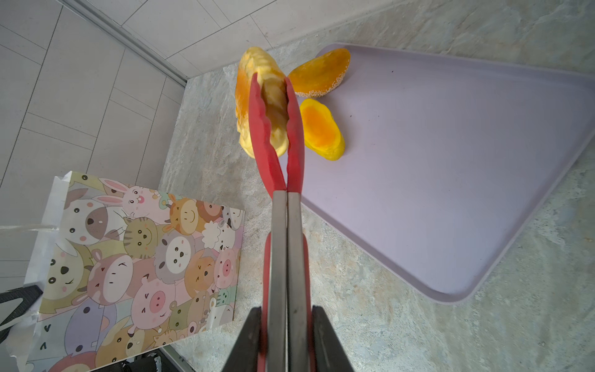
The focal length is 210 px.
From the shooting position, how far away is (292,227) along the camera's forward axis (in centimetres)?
10.4

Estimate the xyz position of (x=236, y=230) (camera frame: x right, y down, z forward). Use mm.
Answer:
(-101, 56, 421)

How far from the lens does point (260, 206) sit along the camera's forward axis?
16.91 inches

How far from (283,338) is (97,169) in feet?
2.563

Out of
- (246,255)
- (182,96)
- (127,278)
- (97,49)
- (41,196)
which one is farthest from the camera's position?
(182,96)

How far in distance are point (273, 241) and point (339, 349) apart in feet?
0.160

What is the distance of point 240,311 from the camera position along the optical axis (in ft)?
1.331

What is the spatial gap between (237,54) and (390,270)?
24.63 inches

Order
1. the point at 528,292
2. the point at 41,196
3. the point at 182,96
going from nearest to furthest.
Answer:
1. the point at 528,292
2. the point at 41,196
3. the point at 182,96

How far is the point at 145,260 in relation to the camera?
0.915ft

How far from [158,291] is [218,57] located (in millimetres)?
608

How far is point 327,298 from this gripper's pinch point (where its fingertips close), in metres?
0.251

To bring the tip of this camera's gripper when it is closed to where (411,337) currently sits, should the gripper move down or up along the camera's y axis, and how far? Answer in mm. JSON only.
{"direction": "down", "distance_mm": 106}

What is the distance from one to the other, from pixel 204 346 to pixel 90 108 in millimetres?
665

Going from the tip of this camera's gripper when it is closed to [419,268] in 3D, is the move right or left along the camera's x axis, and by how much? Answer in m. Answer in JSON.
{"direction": "right", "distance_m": 0.169}

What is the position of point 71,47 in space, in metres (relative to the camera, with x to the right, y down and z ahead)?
(-0.556, -0.373, 0.543)

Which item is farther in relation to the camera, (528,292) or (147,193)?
(147,193)

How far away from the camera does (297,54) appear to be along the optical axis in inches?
17.98

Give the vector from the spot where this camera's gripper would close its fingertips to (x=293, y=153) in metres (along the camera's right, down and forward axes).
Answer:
(0.005, -0.076, 0.028)

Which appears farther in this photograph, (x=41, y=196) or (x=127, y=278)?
(x=41, y=196)

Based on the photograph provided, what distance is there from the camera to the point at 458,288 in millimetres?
240

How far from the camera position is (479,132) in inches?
10.10

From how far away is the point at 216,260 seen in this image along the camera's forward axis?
14.69 inches

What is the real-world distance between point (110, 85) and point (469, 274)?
905mm

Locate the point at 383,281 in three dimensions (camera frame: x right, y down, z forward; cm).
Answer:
(13.2, 10.3, 28.4)

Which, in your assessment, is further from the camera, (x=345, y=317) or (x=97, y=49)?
(x=97, y=49)

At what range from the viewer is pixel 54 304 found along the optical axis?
21.0 centimetres
